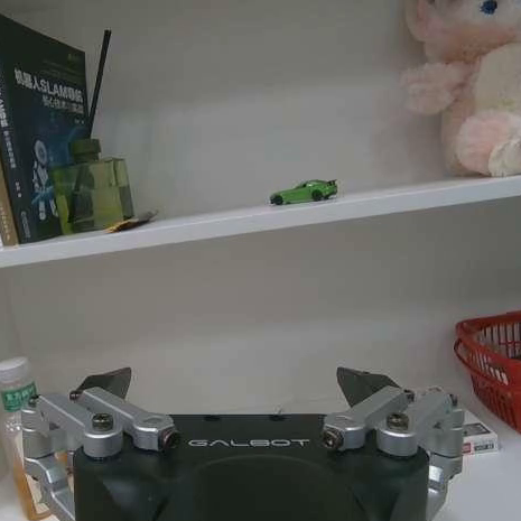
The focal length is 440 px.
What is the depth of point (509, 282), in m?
0.697
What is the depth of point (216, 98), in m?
0.661
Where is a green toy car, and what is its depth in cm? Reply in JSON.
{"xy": [312, 191], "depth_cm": 52.0}
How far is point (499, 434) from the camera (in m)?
0.593
